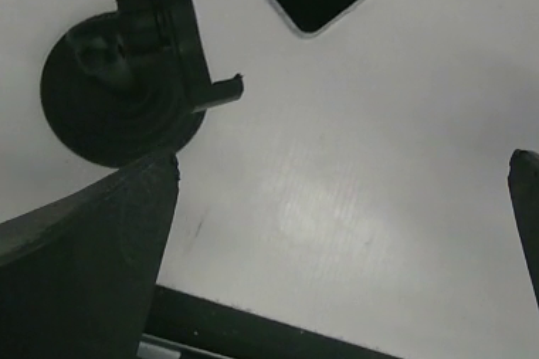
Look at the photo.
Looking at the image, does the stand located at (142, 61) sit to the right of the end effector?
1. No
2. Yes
1. No
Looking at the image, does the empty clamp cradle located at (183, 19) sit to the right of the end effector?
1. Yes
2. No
2. No
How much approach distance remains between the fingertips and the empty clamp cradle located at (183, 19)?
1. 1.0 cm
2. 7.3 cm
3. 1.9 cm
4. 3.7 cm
2. 7.3 cm
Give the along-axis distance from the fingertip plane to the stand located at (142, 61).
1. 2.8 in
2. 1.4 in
1. 2.8 in
